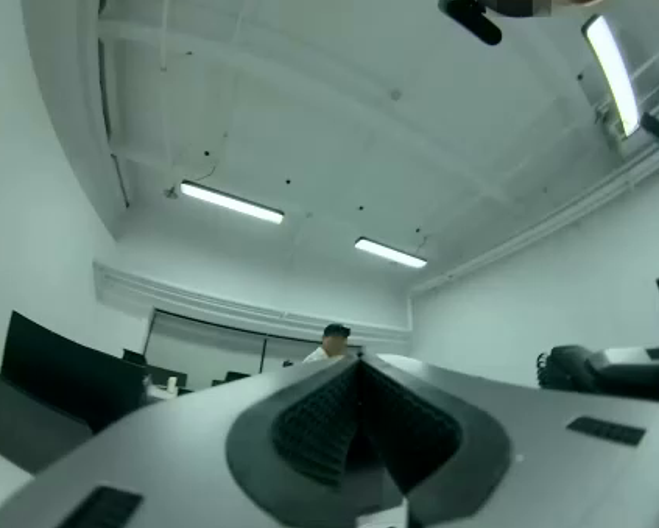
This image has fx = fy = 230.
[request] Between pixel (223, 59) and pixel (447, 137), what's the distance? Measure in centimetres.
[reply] ~230.8 centimetres
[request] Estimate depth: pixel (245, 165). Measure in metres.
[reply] Pixel (245, 165) sits about 2.610 metres away.
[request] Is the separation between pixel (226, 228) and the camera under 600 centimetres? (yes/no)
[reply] Yes
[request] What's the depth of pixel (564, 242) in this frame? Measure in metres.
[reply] Close to 2.235 metres.
